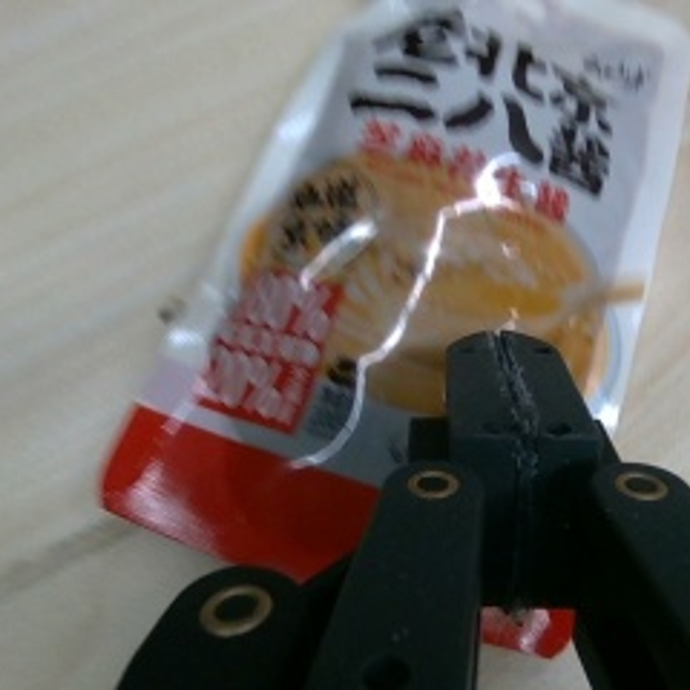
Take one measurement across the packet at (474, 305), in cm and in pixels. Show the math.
True span ~ 9.5 cm
Opposite edges: (245, 197), (625, 376)
Apparent span = sqrt((625 - 245)**2 + (376 - 197)**2) = 420 px
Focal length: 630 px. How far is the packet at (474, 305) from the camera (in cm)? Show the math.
Depth = focal length * true span / apparent span = 630 * 9.5 / 420 = 14.2 cm
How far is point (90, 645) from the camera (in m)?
0.119
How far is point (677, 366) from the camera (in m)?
0.143
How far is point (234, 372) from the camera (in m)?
0.126
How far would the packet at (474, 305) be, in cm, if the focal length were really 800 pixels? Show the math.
Depth = focal length * true span / apparent span = 800 * 9.5 / 420 = 18.1 cm
